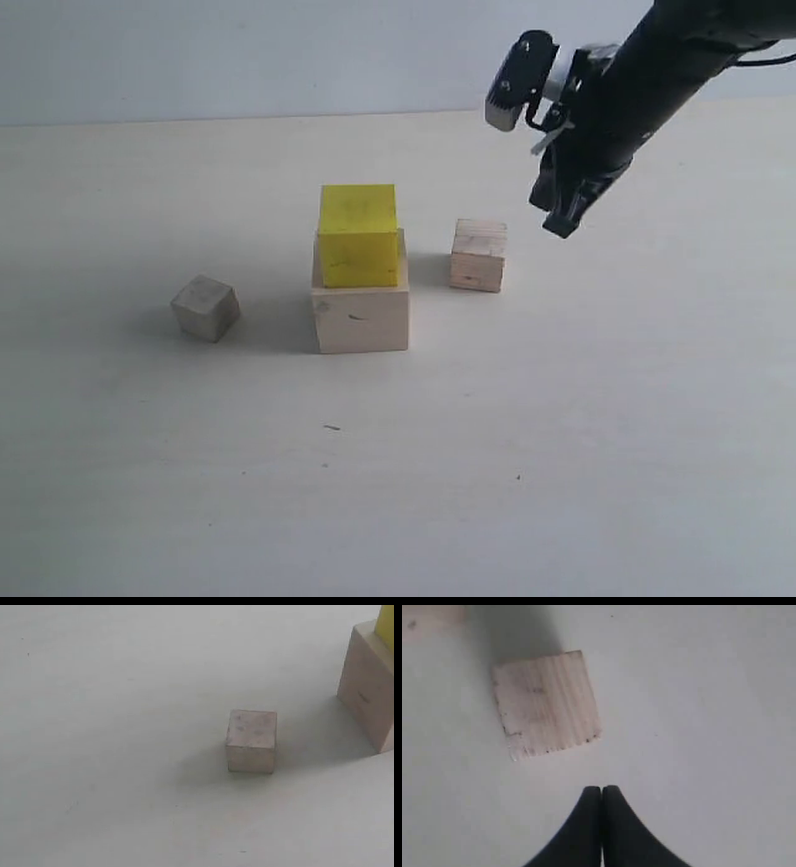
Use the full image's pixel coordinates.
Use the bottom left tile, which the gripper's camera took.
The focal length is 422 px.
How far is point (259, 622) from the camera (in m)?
0.470
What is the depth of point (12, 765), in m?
0.381
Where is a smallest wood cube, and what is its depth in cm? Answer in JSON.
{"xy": [253, 740], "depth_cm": 34.3}
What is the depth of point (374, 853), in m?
0.333
